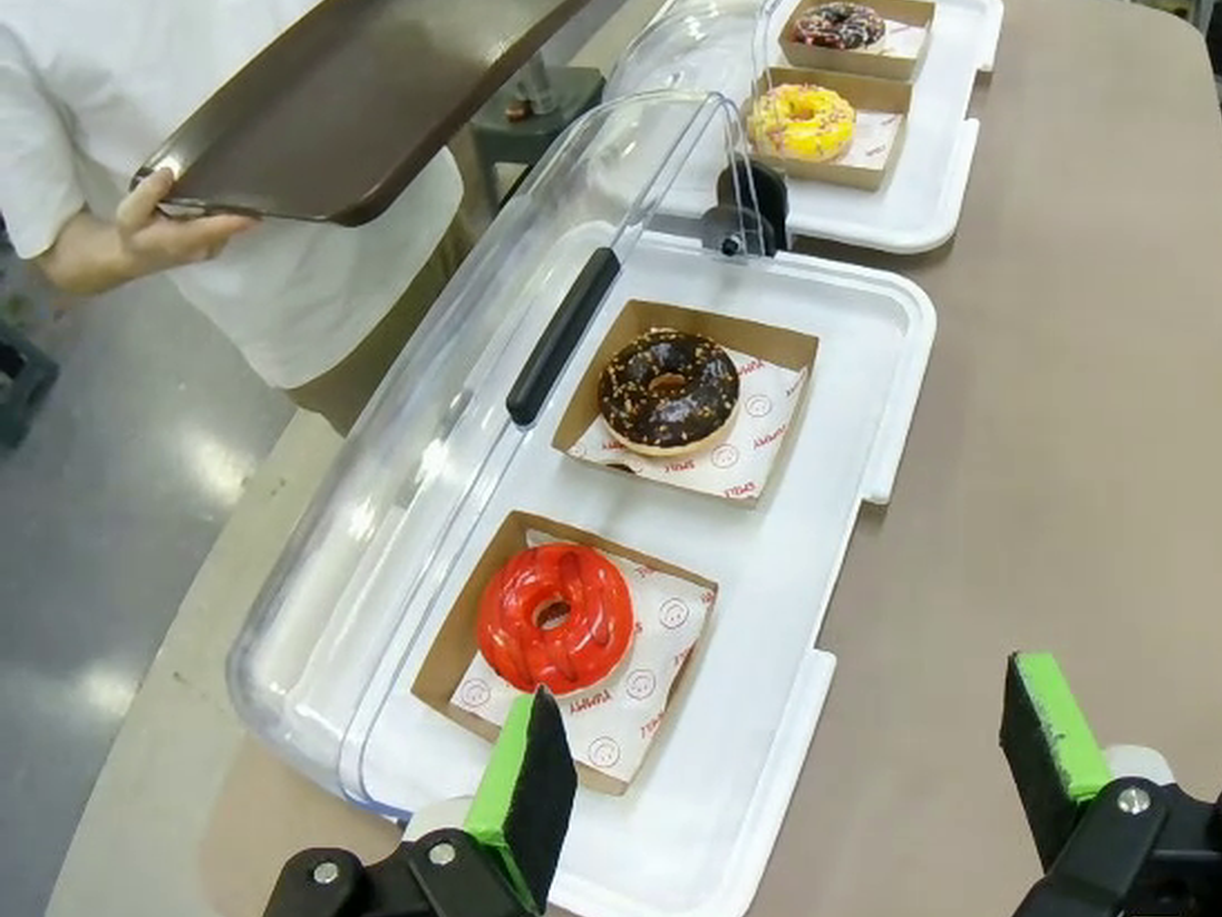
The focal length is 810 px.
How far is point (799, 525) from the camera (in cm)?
49.0
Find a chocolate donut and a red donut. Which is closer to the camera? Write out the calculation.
Chocolate donut: pixel (672, 387), depth ≈ 52.5 cm
Red donut: pixel (558, 612), depth ≈ 45.4 cm
Compare the depths: 45.4 < 52.5
Closer: red donut
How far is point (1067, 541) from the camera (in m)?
0.47
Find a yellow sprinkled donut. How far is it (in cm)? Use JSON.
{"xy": [806, 121], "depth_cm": 65.7}
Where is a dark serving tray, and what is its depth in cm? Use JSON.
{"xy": [328, 121], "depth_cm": 50.2}
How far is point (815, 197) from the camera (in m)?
0.64
